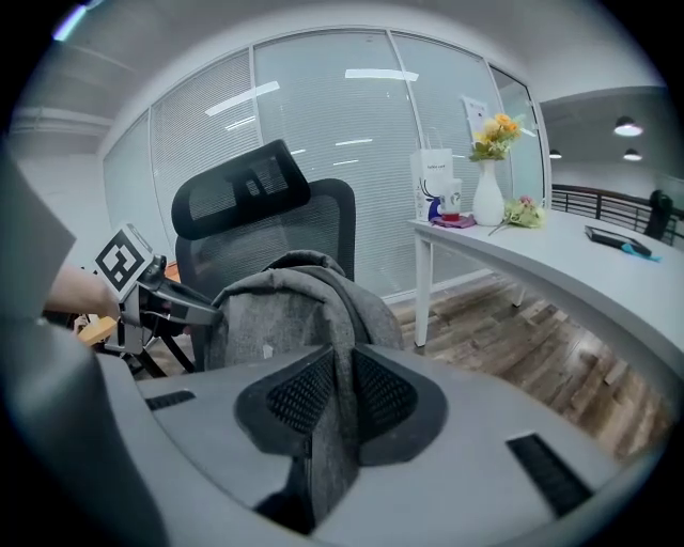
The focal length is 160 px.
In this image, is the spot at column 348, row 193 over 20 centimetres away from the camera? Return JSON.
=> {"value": true}
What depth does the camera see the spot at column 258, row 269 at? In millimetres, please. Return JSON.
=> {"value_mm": 360}
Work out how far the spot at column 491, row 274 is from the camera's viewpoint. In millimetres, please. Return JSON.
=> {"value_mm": 1342}
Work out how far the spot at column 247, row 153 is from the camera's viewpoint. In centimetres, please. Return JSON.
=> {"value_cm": 31}
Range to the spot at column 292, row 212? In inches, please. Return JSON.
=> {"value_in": 14}
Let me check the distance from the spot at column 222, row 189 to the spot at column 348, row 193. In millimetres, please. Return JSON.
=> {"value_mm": 302}
